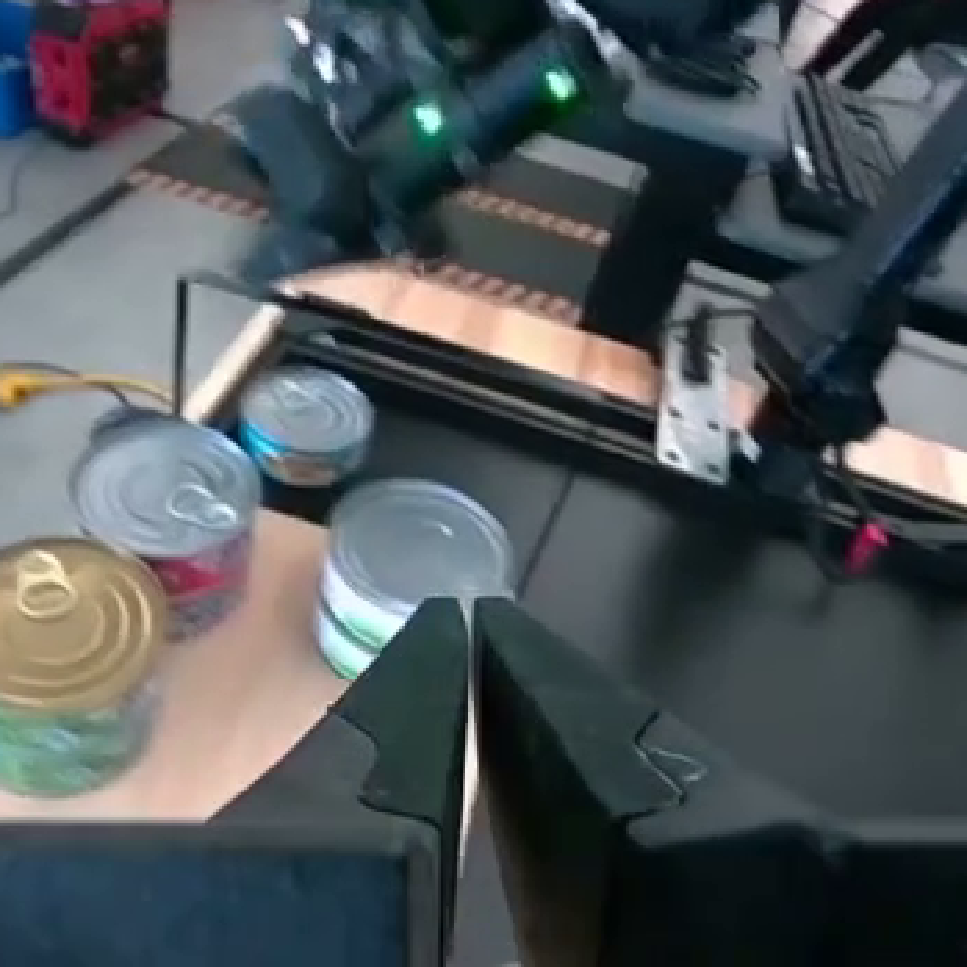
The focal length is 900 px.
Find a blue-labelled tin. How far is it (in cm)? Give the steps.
Position in the image: (308, 411)
Edge pixels: (242, 426), (372, 426)
Apparent size = 372 − 242 = 130 px
Real size ≈ 8.4 cm
Distance = focal length × real size / apparent size = 900 × 8.4 / 130 = 58.2 cm
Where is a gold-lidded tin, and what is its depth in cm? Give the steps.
Position in the image: (56, 608)
Edge pixels: (52, 538), (52, 793)
Apparent size = 793 − 538 = 255 px
Real size ≈ 10.0 cm
Distance = focal length × real size / apparent size = 900 × 10.0 / 255 = 35.3 cm
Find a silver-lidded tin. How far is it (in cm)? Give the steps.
Position in the image: (167, 483)
Edge pixels: (112, 431), (243, 585)
Apparent size = √((243 − 112)² + (585 − 431)²) = 202 px
Real size ≈ 9.7 cm
Distance = focal length × real size / apparent size = 900 × 9.7 / 202 = 43.2 cm
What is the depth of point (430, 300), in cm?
76.7
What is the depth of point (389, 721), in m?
0.07
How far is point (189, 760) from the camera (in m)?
0.38
